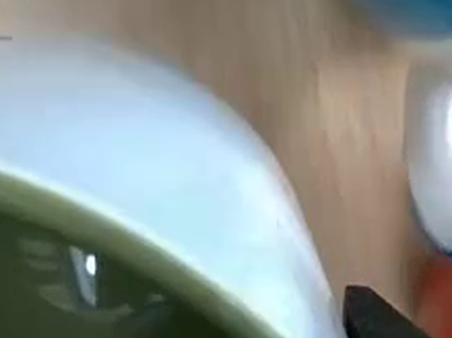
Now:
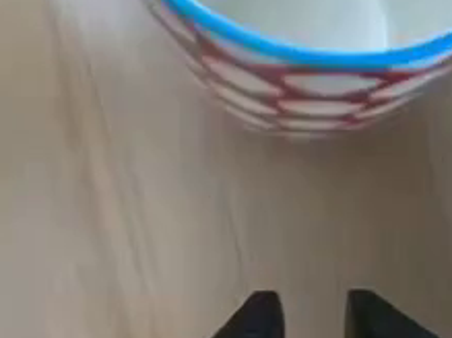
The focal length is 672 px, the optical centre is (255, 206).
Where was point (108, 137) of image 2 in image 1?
out of view
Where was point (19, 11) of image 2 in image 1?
out of view
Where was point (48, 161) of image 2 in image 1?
out of view
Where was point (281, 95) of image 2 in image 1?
out of view
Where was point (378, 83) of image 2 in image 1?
out of view
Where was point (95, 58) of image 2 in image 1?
out of view
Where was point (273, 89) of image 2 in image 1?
out of view
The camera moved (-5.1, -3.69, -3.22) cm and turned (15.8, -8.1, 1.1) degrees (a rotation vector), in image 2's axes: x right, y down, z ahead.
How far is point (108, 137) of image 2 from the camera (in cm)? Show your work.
Same point in image 1: out of view, so can't triangulate
Estimated depth ≈ 25.9 cm
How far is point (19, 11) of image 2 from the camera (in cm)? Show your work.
Same point in image 1: out of view, so can't triangulate
Estimated depth ≈ 26.4 cm
